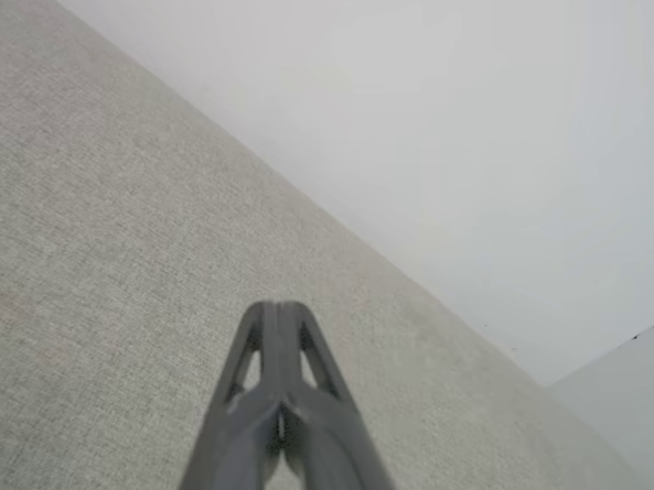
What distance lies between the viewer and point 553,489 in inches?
16.38

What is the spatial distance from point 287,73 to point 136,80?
226 millimetres

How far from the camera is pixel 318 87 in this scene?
599 millimetres

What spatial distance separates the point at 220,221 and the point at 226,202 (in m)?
0.025

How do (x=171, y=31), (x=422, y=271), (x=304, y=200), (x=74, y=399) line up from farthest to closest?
(x=422, y=271) → (x=171, y=31) → (x=304, y=200) → (x=74, y=399)

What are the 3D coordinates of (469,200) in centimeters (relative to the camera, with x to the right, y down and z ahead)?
(17.3, -5.6, 68.8)

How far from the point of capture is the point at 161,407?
0.213 m

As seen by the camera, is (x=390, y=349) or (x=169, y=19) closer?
(x=390, y=349)

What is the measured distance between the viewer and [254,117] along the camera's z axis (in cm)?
61.3

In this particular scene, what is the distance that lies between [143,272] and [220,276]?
4.8 centimetres

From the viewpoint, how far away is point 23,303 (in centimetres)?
19.9

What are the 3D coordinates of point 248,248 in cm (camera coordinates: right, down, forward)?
(-4.8, 0.1, 33.1)

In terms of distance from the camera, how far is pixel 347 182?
2.186ft

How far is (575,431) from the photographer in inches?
21.92

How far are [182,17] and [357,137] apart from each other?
23.2cm

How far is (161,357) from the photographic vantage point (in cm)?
22.8

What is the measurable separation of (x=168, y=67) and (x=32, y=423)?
478mm

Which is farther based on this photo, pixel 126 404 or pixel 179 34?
pixel 179 34

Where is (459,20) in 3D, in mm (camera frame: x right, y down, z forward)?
(134, -230, 563)

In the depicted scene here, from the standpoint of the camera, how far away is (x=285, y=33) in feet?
1.848

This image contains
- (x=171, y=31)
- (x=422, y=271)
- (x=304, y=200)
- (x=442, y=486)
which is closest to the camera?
(x=442, y=486)

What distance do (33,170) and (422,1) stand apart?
0.438 m

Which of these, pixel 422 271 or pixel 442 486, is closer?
pixel 442 486
